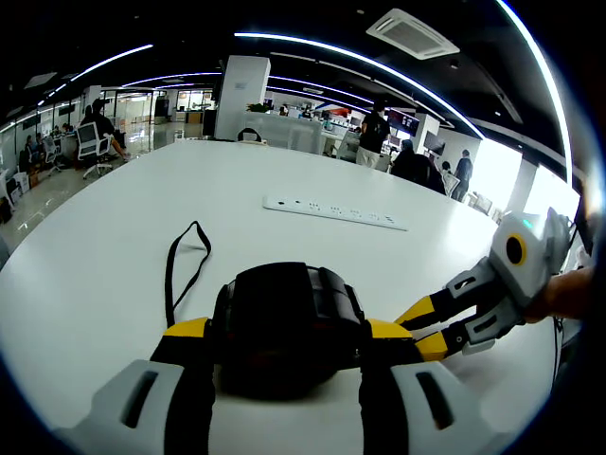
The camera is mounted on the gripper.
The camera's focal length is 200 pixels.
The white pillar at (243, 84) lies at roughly 3.93 meters from the camera.
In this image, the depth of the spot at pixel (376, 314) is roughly 0.18 meters.
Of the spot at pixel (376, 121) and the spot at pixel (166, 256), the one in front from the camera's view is the spot at pixel (166, 256).
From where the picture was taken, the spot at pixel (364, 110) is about 5.35 meters away.
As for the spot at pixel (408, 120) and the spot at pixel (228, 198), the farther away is the spot at pixel (408, 120).
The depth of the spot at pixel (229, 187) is 0.37 meters.
